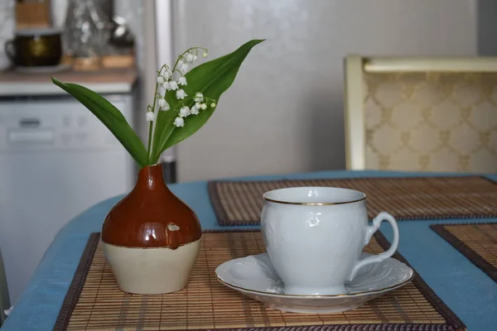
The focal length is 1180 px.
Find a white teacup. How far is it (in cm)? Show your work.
Position in the image: (319, 237)
Opposite edges: (262, 232), (397, 245)
Span in pixels = √((397 - 262)² + (245 - 232)²) = 136 px
True span ≈ 10.4 cm
Depth = focal length × true span / span in pixels = 1180 × 10.4 / 136 = 90.2 cm
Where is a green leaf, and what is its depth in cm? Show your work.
Position in the image: (204, 84)
Opposite edges: (151, 162), (253, 40)
Span in pixels = √((253 - 151)² + (162 - 40)²) = 159 px
True span ≈ 13.1 cm
Depth = focal length × true span / span in pixels = 1180 × 13.1 / 159 = 97.2 cm
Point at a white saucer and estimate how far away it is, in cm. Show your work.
Position in the image: (275, 297)
Opposite edges: (219, 279), (407, 282)
Span in pixels = √((407 - 219)² + (282 - 279)²) = 188 px
True span ≈ 15.0 cm
Depth = focal length × true span / span in pixels = 1180 × 15.0 / 188 = 94.1 cm
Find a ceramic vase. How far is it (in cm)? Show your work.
Position in the image: (151, 237)
Opposite edges: (150, 165), (151, 293)
Span in pixels = √((151 - 150)² + (293 - 165)²) = 128 px
True span ≈ 10.3 cm
Depth = focal length × true span / span in pixels = 1180 × 10.3 / 128 = 95.0 cm
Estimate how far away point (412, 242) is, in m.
1.136
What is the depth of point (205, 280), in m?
0.985
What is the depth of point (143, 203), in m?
0.958
